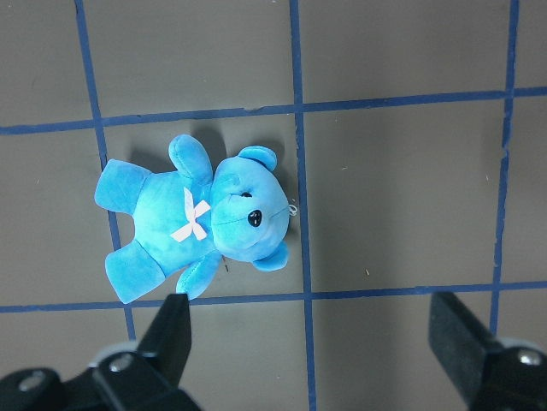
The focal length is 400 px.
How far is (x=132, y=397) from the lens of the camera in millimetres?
89

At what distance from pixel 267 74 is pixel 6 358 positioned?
1.648 feet

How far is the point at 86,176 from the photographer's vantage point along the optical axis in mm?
480

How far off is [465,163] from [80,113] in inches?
18.02

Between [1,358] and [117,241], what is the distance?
9.22 inches

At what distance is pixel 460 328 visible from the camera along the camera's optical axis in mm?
121

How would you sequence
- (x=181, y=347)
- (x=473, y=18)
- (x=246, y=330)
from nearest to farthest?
(x=181, y=347) < (x=473, y=18) < (x=246, y=330)

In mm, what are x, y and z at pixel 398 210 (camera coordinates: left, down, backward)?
(-146, 7, -475)

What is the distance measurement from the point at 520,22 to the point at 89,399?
529mm

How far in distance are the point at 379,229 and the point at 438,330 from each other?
0.35 metres

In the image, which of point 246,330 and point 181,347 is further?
point 246,330

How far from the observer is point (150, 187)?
0.43 metres

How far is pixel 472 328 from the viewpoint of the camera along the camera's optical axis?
0.383ft

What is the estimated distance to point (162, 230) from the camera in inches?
16.80

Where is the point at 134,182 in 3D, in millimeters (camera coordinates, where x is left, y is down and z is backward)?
(156, -24, -433)

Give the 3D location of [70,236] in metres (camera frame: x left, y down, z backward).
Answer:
(0.258, 0.040, -0.494)

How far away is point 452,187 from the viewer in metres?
0.47

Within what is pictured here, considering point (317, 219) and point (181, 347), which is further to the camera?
point (317, 219)

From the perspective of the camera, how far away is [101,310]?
0.51m

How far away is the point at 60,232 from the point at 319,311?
0.34 meters

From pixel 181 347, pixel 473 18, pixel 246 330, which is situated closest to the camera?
pixel 181 347

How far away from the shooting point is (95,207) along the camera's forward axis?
0.49 m
